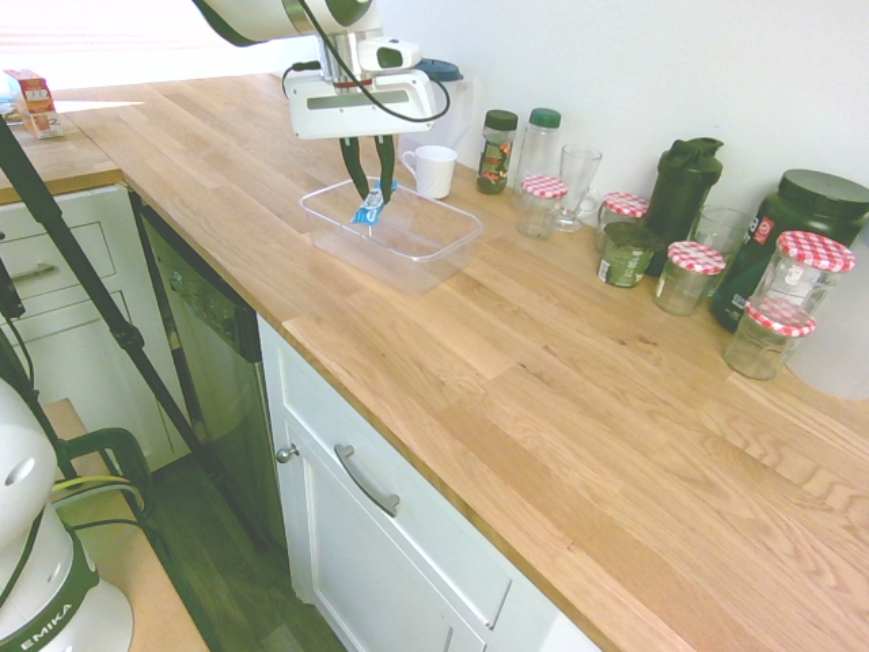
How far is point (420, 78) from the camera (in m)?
0.661
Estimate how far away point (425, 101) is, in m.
0.675
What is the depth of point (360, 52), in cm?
64.2
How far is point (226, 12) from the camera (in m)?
0.559
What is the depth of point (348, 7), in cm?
55.4
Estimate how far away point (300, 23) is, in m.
0.565
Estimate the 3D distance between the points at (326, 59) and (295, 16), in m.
0.100
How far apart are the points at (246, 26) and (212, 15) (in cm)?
3.5
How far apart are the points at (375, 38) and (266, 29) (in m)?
0.136
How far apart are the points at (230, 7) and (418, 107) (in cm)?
23.9
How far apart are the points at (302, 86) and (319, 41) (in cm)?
6.9
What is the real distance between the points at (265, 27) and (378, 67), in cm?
13.9
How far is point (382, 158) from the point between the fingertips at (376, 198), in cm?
6.6
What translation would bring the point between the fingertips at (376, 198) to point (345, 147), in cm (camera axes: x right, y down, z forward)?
-3.9, -6.2, -4.4
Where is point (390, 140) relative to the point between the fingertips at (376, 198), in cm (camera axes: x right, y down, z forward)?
2.5, -6.5, -6.1
